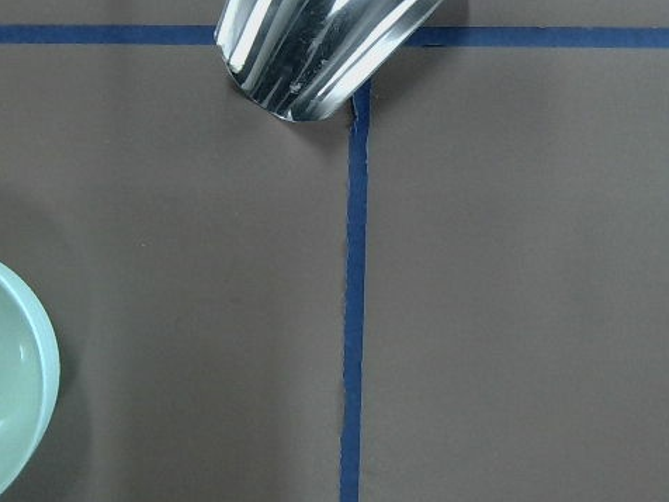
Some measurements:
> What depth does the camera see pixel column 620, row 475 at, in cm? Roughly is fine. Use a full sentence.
Pixel column 620, row 475 sits 34 cm from the camera.
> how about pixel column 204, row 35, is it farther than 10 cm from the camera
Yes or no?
yes
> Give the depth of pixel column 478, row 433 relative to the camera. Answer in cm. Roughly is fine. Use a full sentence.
The distance from the camera to pixel column 478, row 433 is 34 cm.
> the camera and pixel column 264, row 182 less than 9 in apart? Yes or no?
no
